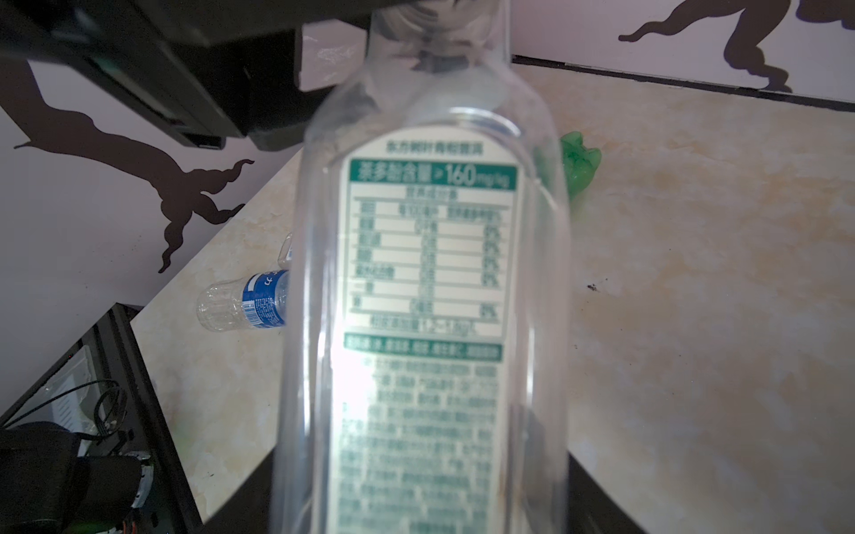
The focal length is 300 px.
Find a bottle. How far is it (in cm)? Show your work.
Position in the image: (242, 303)
Edges: (241, 279), (245, 328)
Size in pixels = √((245 − 241)² + (328 − 279)²) = 49 px
Actual size ≈ 5.5 cm
Distance from the camera = focal length × actual size ÷ size in pixels = 300 × 5.5 ÷ 49 = 33.7 cm
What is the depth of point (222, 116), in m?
0.082
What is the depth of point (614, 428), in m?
0.241
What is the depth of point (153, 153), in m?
0.479
